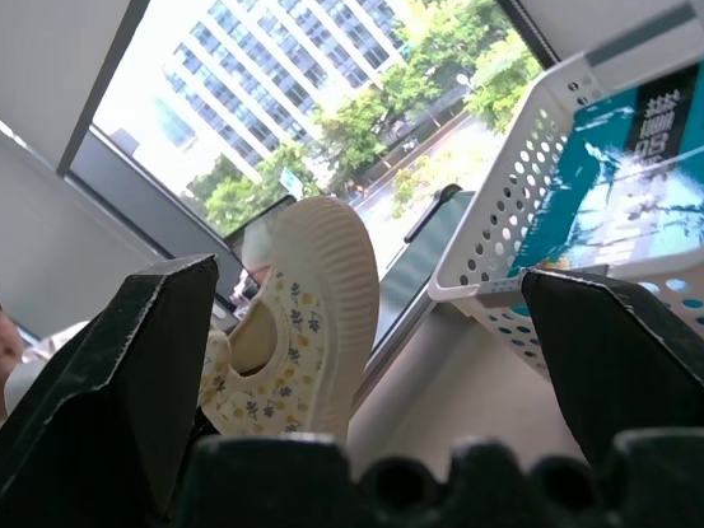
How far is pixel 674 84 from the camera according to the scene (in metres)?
0.35

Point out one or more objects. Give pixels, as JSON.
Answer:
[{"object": "lifted shoe", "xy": [302, 317]}]

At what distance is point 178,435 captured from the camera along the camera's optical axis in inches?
2.93

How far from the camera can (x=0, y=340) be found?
2.925ft

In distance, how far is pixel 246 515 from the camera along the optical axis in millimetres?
43

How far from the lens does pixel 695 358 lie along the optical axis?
64mm

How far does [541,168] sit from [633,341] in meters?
0.37

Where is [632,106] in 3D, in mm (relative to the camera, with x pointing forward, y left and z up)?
(379, -210, 119)

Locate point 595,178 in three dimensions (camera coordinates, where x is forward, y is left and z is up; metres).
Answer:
(0.367, -0.176, 0.062)

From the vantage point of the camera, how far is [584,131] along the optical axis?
1.342 feet

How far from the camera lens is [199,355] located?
0.286ft

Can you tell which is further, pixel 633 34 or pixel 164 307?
pixel 633 34

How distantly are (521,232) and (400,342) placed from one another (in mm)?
164

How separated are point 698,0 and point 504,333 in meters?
0.24

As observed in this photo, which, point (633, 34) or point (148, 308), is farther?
point (633, 34)

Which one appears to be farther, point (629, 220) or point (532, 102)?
point (532, 102)

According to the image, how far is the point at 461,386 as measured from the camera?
45.3cm

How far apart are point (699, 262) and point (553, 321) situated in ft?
0.50
